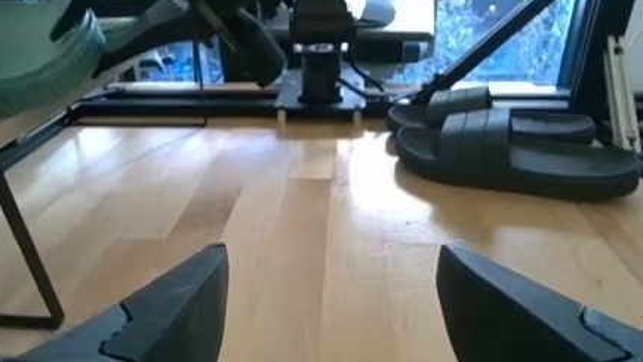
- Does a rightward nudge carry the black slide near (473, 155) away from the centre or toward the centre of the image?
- Away from the centre
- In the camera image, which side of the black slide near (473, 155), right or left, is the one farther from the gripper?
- Right
